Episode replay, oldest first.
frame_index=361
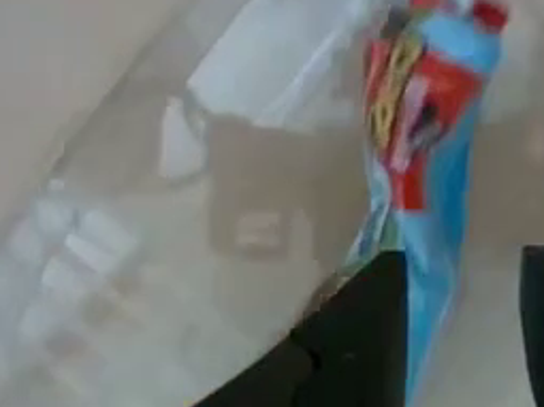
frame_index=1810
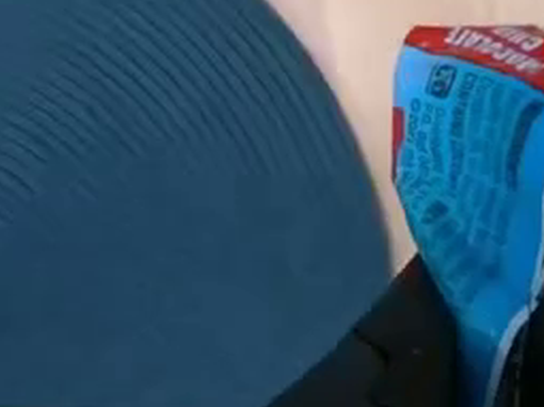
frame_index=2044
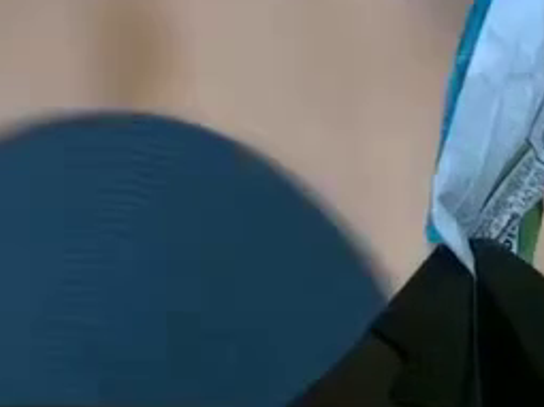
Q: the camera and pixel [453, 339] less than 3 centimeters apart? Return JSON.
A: {"result": false}
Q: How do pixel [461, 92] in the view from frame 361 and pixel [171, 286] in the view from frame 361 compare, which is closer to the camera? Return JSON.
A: {"result": "pixel [461, 92] in the view from frame 361"}
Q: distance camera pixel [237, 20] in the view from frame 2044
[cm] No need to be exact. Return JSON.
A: {"result_cm": 34}
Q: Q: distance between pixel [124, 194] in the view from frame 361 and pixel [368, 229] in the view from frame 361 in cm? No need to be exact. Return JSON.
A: {"result_cm": 6}
